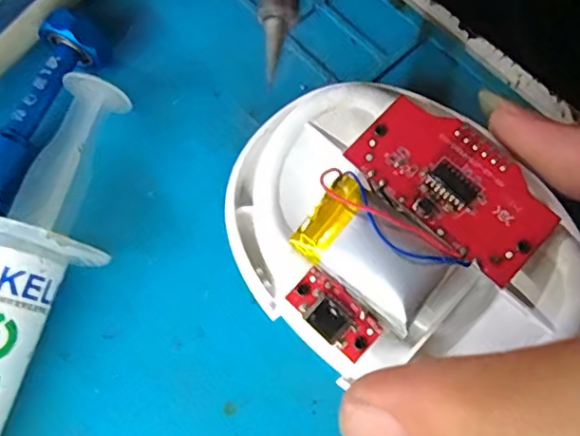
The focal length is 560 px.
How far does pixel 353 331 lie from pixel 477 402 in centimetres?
4.3

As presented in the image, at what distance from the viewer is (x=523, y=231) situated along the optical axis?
0.113 metres

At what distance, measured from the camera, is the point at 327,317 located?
113mm

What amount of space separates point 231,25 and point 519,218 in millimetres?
91

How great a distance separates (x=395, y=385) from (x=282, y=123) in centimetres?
7.0

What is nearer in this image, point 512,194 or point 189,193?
point 512,194

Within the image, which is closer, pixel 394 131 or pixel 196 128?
pixel 394 131

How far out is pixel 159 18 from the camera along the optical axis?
15.4cm

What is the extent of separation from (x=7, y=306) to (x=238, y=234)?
4.8 centimetres

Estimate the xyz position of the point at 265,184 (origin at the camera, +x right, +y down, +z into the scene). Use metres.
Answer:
(-0.005, -0.008, 0.130)

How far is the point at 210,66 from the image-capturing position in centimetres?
14.8

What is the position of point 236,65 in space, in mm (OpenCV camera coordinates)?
(-14, -41, 148)

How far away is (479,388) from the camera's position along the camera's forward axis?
0.074 meters

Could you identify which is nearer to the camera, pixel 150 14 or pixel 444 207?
pixel 444 207

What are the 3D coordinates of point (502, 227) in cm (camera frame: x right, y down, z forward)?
(4.4, 0.2, 11.4)

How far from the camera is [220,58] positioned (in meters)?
0.149

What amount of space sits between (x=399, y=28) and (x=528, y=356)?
0.337 ft

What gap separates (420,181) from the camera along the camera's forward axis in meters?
0.118

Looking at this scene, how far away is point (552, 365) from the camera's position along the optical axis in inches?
2.84

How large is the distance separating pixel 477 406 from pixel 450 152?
62 millimetres

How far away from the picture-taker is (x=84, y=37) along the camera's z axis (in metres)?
0.137
